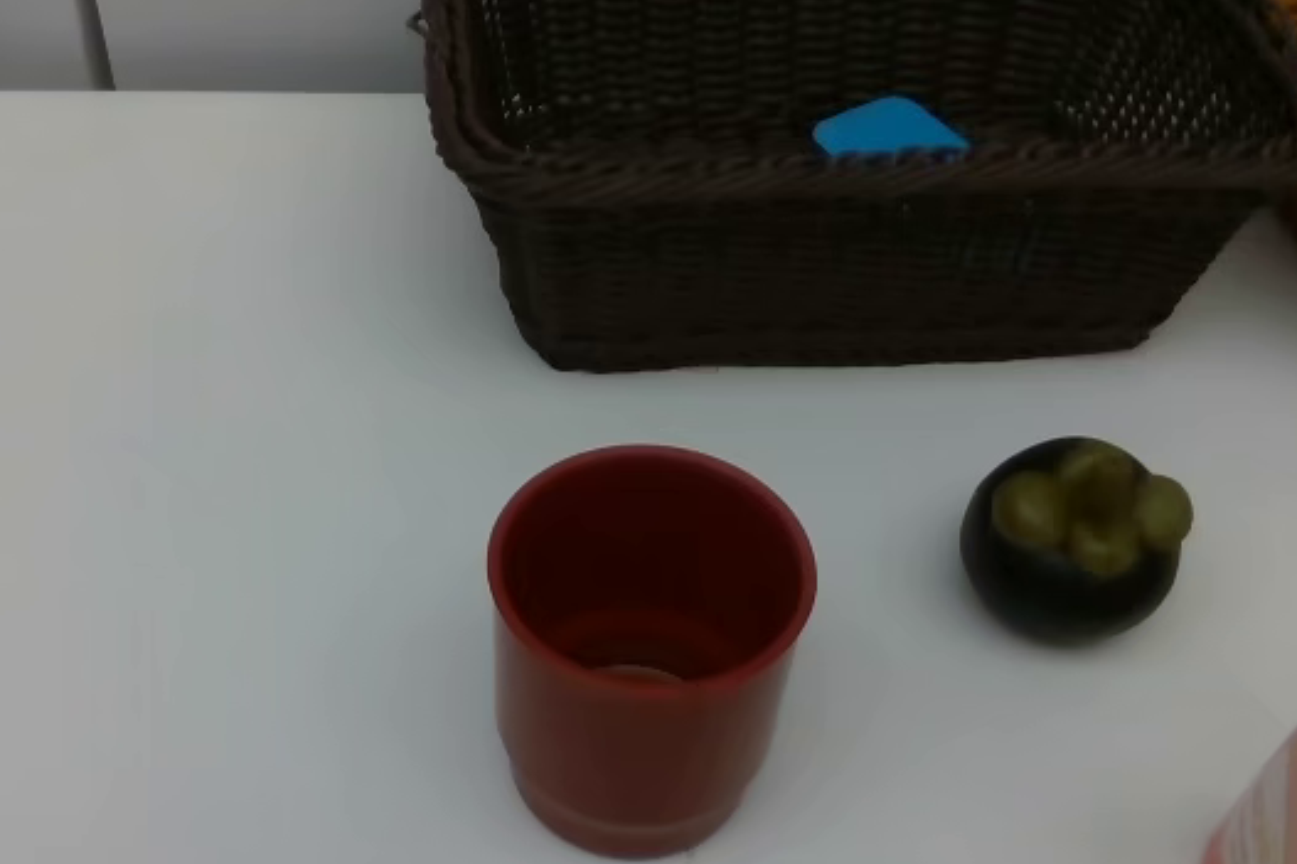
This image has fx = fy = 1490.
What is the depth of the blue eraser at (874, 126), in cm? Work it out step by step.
Real size ≈ 4.8 cm
Edge pixels: (815, 131), (940, 122)
Size in pixels = sqrt((940 - 815)^2 + (131 - 122)^2) = 125 px
Depth = focal length * real size / size in pixels = 1490 * 4.8 / 125 = 57.2 cm
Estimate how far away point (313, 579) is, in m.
0.467
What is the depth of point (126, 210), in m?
0.586
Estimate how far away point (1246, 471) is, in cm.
51.4
